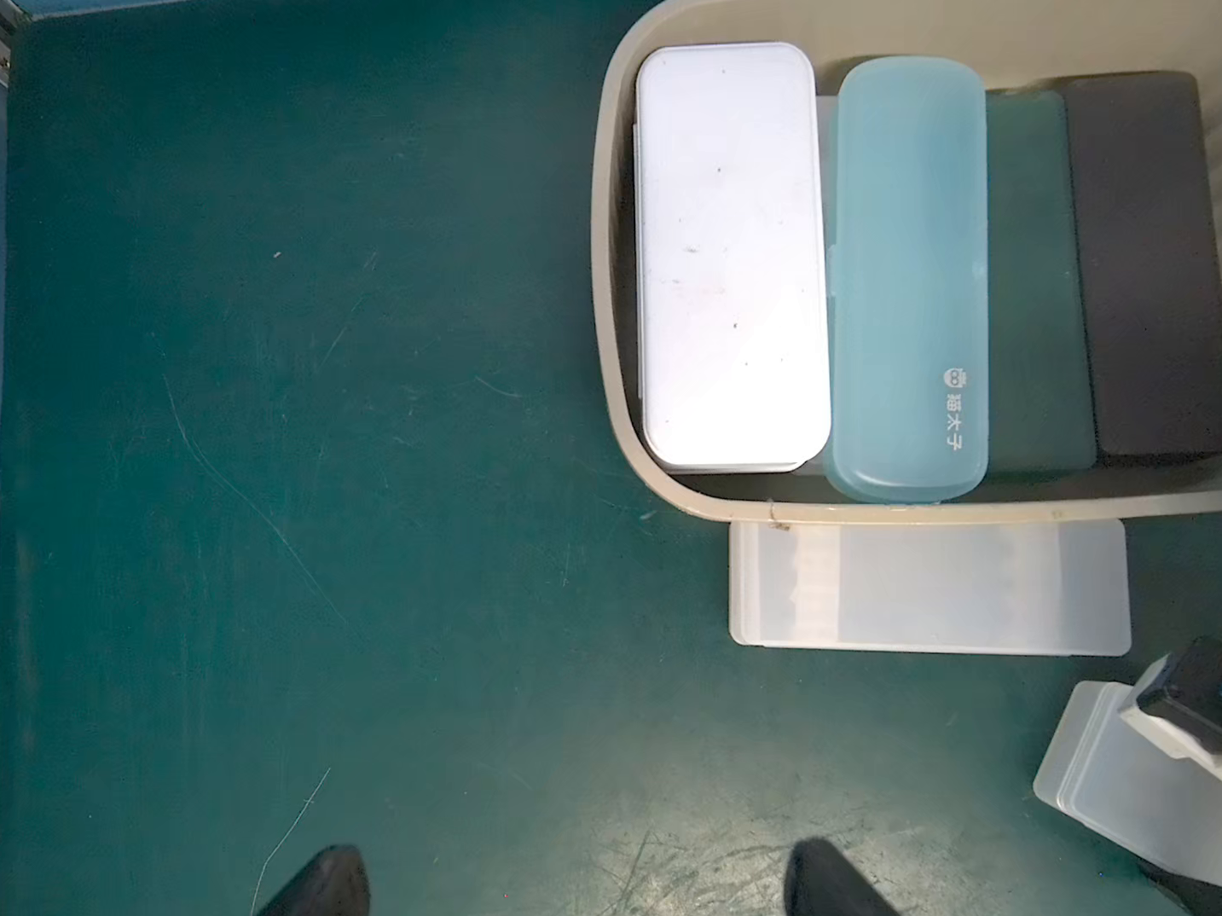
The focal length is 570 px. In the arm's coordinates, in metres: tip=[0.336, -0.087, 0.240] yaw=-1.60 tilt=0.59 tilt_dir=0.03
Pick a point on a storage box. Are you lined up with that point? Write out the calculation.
Storage box: at (610, 282)
Spot straight below the gripper: (601, 649)
Gap right in the picture ≈ 0.008 m
Gap up in the picture ≈ 0.168 m
Picture right, in the arm's axes = (cos(yaw), sin(yaw)) = (cos(-1.60), sin(-1.60)) = (-0.029, -1.000)
Picture up, in the arm's axes = (-sin(yaw), cos(yaw)) = (1.000, -0.029)
Move = gap right · picture right + gap up · picture up = 0.008 · (-0.029, -1.000) + 0.168 · (1.000, -0.029) = (0.168, -0.013) m
New position = tip + move = (0.336, -0.087) + (0.168, -0.013) = (0.504, -0.100) m
Length of the move = √(0.168² + (-0.013)²) = 0.169 m
Lined up (within 0.02 m)? 0.169 ≥ 0.02, so no
